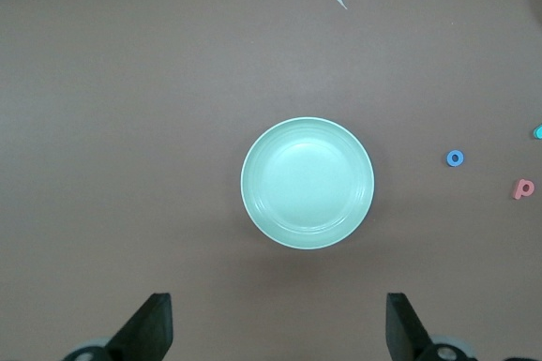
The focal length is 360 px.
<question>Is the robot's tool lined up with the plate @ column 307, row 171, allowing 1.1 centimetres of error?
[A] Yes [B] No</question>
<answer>B</answer>
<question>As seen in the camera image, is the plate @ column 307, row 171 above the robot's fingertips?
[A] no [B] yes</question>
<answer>B</answer>
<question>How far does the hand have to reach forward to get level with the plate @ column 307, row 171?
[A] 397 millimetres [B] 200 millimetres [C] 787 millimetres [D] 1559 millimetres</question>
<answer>A</answer>
